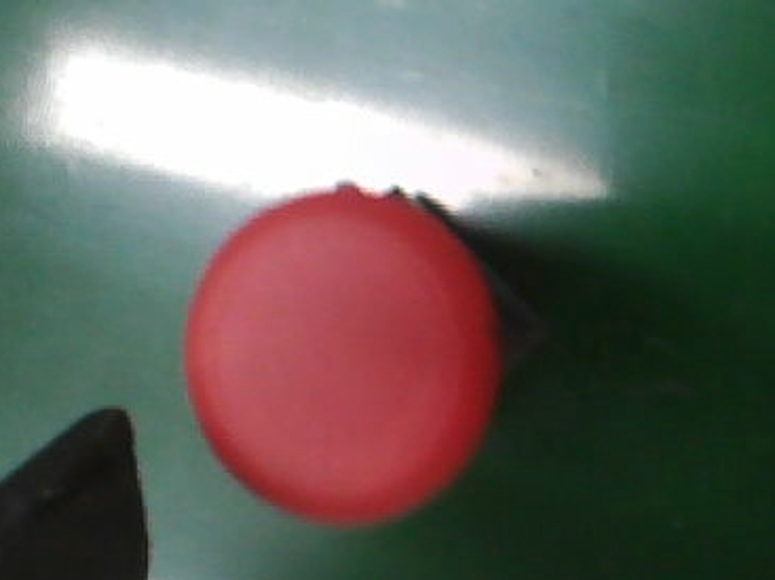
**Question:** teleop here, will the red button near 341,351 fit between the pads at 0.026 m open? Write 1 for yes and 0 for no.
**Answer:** 0

